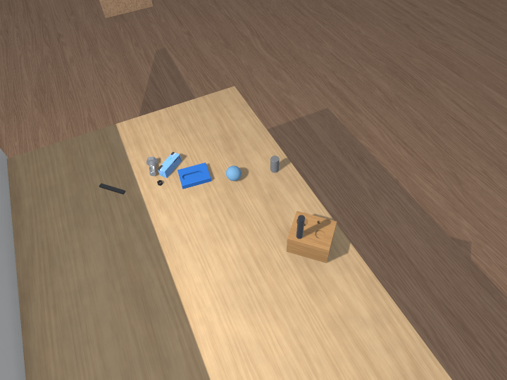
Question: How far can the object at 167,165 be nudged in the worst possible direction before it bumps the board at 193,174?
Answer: Around 0.7 in.

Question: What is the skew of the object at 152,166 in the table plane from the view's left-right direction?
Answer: Around 77 degrees.

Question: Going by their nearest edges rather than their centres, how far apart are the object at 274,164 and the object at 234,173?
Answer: Around 3.1 in.

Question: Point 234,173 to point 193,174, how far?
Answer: Around 4.6 in.

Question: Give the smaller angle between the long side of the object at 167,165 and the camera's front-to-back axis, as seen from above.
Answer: Around 30 degrees.

